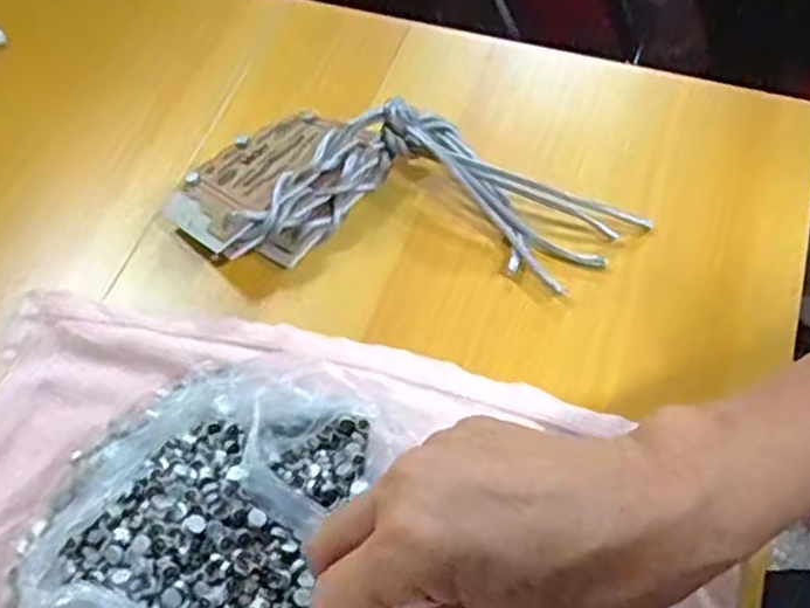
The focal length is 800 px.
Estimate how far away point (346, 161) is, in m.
0.36
